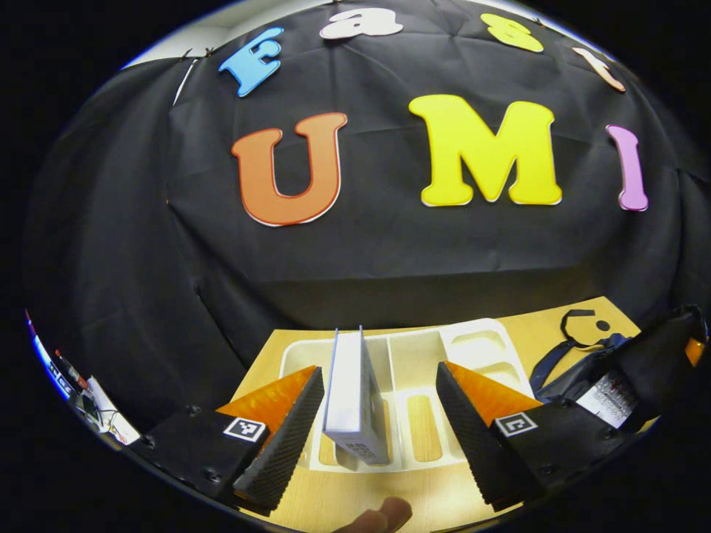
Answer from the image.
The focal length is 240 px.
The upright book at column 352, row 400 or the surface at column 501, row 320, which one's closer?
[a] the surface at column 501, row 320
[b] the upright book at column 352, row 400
b
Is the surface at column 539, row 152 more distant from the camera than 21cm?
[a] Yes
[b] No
a
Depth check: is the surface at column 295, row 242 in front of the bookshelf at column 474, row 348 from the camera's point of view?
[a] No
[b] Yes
a
